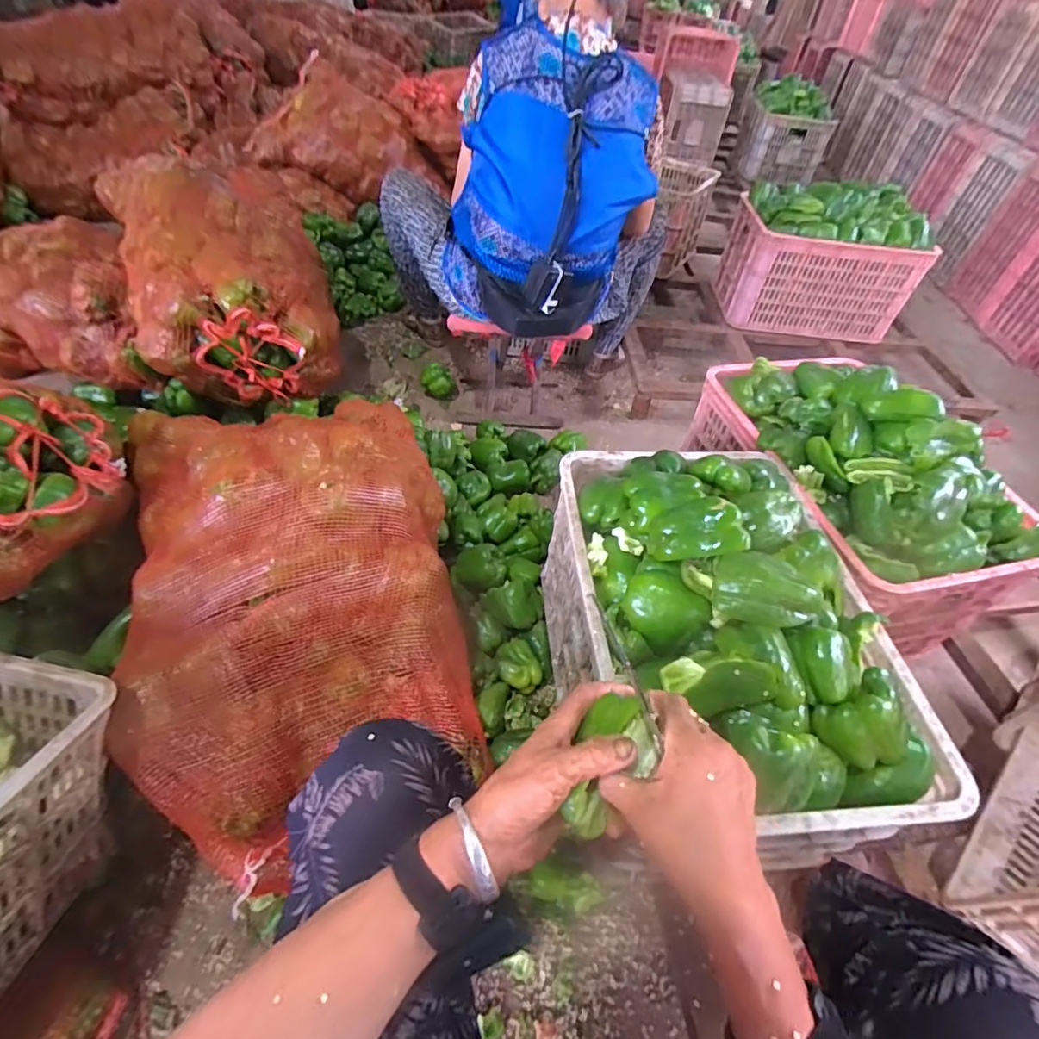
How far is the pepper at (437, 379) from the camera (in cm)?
146.1
